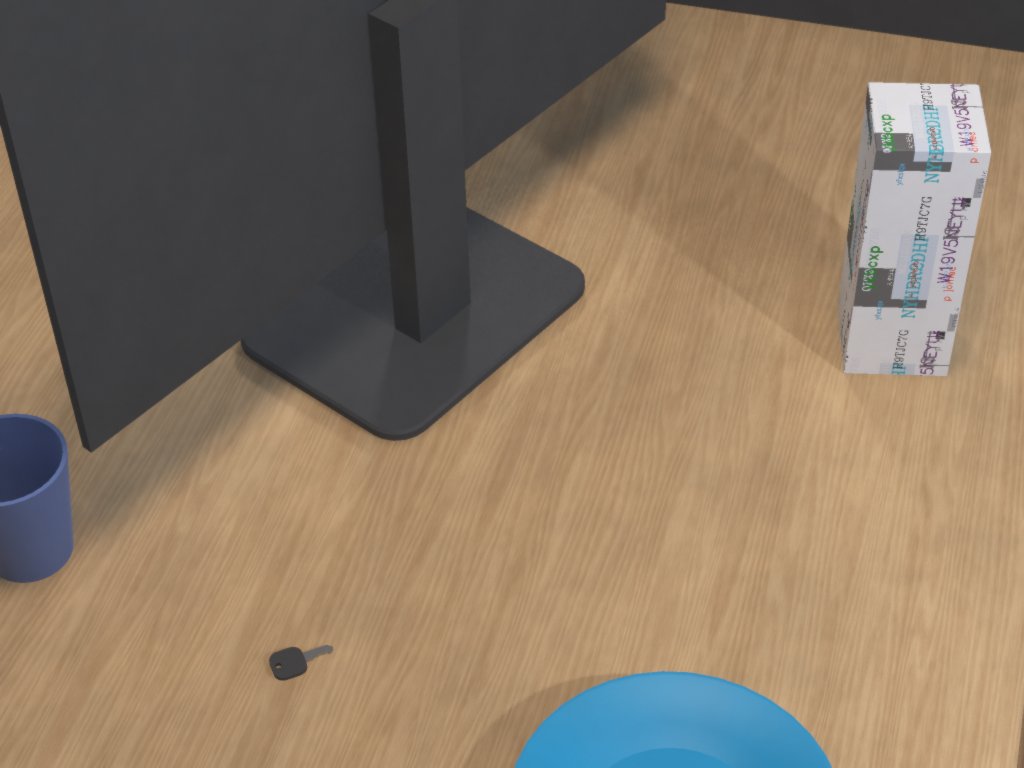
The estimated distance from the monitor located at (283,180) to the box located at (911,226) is 0.4 m.
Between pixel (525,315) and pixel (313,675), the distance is 0.3 m.
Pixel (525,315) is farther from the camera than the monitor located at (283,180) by 0.2 m.
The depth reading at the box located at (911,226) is 1.3 m.
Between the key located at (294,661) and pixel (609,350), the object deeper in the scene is pixel (609,350).
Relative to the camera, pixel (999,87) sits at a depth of 1.6 m.
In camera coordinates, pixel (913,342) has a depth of 1.3 m.
